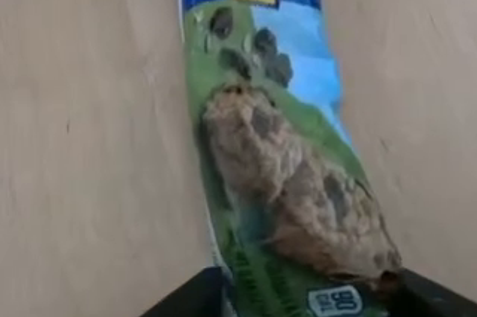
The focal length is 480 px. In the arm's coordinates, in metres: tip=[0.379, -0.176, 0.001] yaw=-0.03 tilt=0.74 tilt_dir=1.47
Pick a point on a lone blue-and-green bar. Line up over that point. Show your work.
Lone blue-and-green bar: pixel (280, 157)
Where the gripper would land: (305, 285)
Gap right in the image ≈ -0.008 m
Gap up in the image ≈ 0.022 m
Image right, in the arm's axes = (cos(yaw), sin(yaw)) = (cos(-0.03), sin(-0.03)) = (1.000, -0.030)
Image up, in the arm's axes = (-sin(yaw), cos(yaw)) = (0.030, 1.000)
Move = gap right × image right + gap up × image up = -0.008 × (1.000, -0.030) + 0.022 × (0.030, 1.000) = (-0.007, 0.022) m
Target = tip + move = (0.379, -0.176) + (-0.007, 0.022) = (0.372, -0.154) m
Distance to move = √((-0.007)² + 0.022²) = 0.023 m
Lined up already (within 0.02 m)? 0.023 ≥ 0.02, so no
